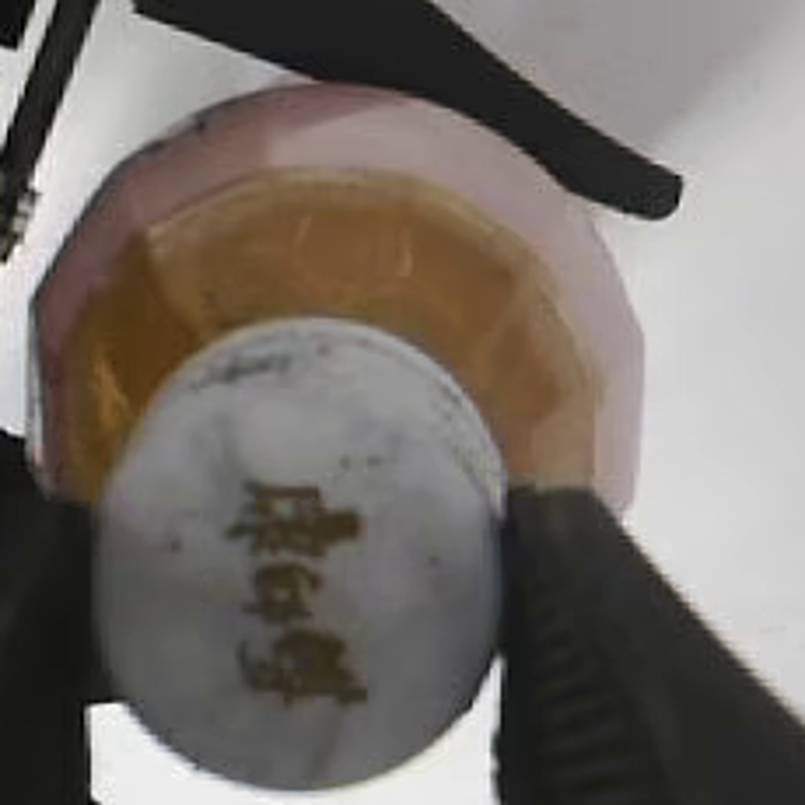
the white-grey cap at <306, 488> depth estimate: 4.4 inches
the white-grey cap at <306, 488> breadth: 1.0 inches
